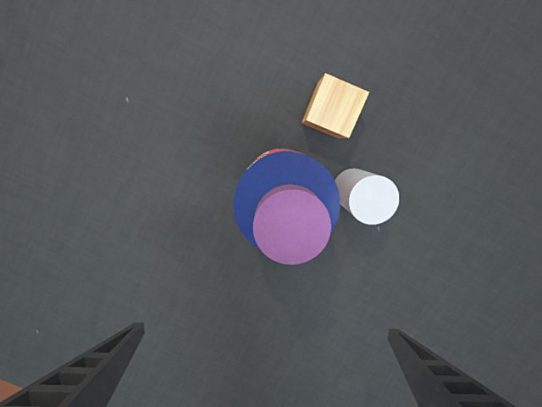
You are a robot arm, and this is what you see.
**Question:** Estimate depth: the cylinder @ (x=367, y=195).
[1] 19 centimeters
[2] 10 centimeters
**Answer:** [1]

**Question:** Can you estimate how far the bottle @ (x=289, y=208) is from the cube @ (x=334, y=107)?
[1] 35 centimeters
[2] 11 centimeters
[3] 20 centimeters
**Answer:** [2]

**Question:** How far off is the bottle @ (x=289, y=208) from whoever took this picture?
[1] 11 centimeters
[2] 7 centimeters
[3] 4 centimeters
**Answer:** [1]

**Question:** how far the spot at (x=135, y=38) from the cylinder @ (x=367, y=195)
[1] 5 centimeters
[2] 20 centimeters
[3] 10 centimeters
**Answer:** [2]

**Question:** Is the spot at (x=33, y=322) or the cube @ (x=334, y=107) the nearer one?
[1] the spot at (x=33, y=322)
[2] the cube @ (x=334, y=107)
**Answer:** [2]

